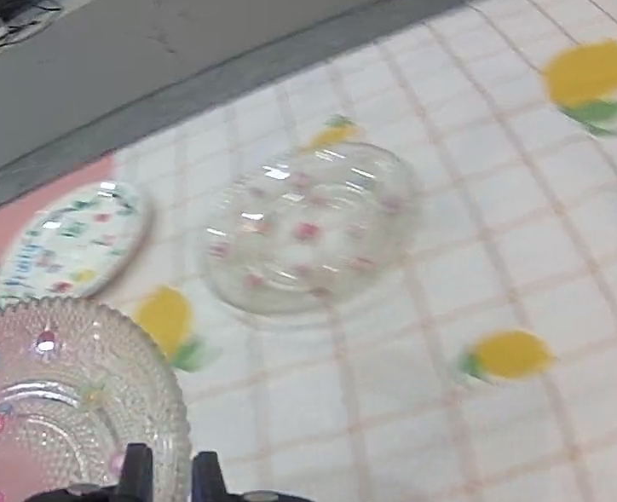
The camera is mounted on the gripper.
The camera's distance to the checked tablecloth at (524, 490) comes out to 25.2 centimeters.
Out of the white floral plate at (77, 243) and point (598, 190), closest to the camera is point (598, 190).
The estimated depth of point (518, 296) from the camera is 32.3 centimeters.
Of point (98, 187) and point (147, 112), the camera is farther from point (147, 112).
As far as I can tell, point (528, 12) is 50.1 centimeters from the camera.
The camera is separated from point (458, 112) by 43.9 centimeters.
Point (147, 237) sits 46.7 centimeters from the camera.
